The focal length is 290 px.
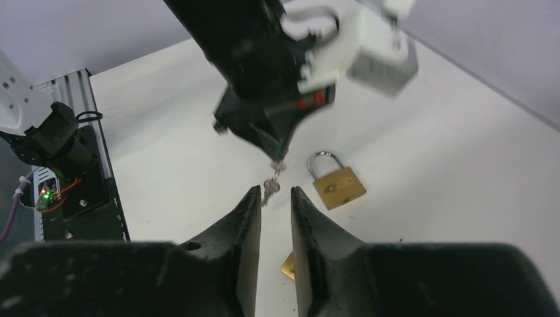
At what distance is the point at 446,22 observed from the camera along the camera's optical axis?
0.608m

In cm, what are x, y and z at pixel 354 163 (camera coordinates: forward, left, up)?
(48.0, -12.8, -0.7)

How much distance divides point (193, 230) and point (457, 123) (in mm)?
491

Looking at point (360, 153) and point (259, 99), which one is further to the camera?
point (360, 153)

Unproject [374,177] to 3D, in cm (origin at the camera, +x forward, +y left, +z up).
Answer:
(46.2, -15.6, -2.9)

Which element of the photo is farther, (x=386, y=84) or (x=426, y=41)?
(x=426, y=41)

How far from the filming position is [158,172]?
1.640ft

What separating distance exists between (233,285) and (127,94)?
2.211ft

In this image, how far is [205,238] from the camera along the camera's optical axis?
3.22 inches

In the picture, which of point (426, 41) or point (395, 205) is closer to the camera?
point (395, 205)

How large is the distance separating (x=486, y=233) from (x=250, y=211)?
43.0cm

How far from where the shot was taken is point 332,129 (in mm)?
524

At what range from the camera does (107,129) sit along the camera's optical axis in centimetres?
57.1

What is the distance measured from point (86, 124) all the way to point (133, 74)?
0.161 meters

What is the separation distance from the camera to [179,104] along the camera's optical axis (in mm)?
595

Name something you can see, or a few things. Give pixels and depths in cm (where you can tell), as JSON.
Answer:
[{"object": "large padlock", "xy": [338, 186], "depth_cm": 44.1}, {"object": "hanging key", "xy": [269, 186]}]

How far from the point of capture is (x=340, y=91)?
0.579 metres

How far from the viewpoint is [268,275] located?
38.8cm
